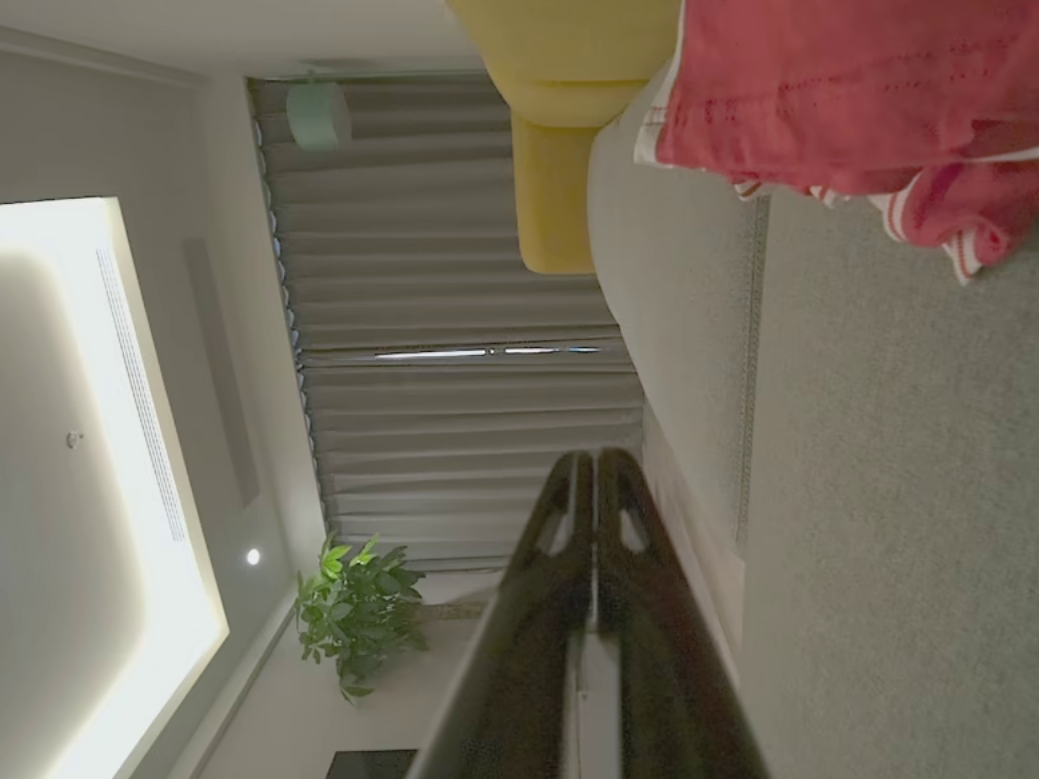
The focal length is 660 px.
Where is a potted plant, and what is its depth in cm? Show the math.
Location: (354, 611)
Endpoints: (358, 548), (361, 696)
Size in the image = √((361 − 358)² + (696 − 548)²) = 148 px
Physical size ≈ 75.9 cm
Depth = focal length × physical size ÷ size in the image = 660 × 75.9 ÷ 148 = 338.5 cm
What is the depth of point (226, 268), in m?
3.52
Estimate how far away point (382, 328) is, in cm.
372.8
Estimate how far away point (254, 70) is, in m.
3.04
